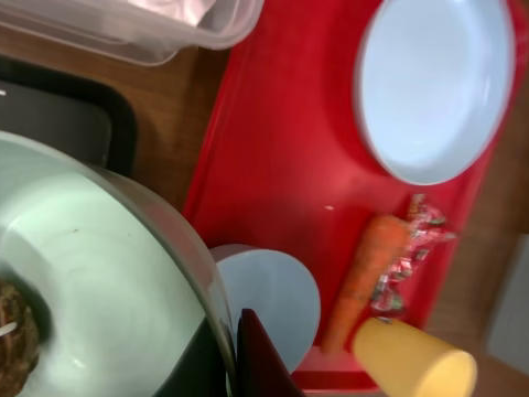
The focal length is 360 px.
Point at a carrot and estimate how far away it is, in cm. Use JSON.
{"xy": [386, 233], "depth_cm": 30.3}
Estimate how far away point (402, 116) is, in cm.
32.0
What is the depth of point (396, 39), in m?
0.30
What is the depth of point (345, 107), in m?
0.30
